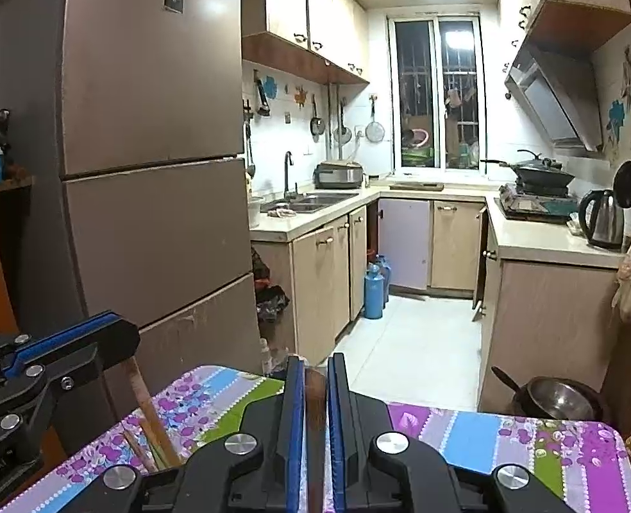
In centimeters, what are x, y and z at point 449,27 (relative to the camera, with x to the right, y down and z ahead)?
(111.0, -190.3, 275.5)

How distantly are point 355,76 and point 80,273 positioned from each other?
8.334 feet

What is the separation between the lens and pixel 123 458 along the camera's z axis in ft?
1.525

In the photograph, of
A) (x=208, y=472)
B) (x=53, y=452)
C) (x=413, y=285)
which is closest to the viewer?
(x=208, y=472)

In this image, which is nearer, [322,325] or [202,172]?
[202,172]

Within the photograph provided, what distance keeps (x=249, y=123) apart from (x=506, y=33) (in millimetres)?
1787

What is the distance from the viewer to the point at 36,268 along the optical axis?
0.780 meters

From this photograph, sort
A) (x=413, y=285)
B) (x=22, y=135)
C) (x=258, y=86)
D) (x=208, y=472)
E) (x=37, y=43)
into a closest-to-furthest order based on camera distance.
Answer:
(x=208, y=472) → (x=37, y=43) → (x=22, y=135) → (x=258, y=86) → (x=413, y=285)

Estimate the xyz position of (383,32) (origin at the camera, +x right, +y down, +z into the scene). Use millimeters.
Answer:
(572, -1871, 2898)

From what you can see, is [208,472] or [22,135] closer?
[208,472]

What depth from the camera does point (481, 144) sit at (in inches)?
116.72

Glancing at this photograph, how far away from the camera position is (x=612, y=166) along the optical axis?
1314mm

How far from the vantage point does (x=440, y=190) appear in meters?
2.784

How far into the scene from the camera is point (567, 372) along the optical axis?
124.8 centimetres

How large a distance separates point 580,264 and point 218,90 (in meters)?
1.271

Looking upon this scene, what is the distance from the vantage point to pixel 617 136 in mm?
1247

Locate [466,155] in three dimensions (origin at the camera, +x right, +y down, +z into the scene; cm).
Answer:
(125.6, -84.0, 305.6)

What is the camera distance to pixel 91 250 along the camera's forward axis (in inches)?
27.01

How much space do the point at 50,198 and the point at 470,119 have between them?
3.090 m

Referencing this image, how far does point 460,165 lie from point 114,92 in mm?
2935

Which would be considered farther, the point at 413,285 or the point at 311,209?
the point at 413,285

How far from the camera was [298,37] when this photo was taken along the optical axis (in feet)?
5.914

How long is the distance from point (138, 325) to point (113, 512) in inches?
32.70
